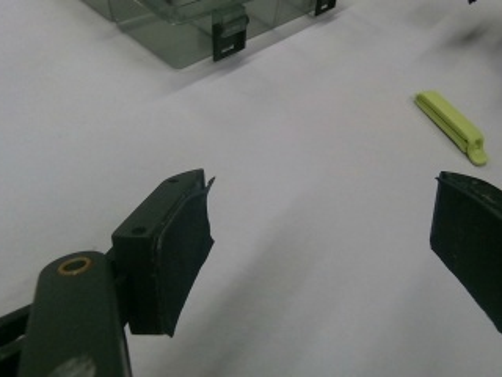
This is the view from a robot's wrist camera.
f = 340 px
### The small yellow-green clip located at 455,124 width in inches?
about 0.6 in

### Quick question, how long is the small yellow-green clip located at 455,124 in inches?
about 2.4 in

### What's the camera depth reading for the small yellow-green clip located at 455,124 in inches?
about 8.7 in

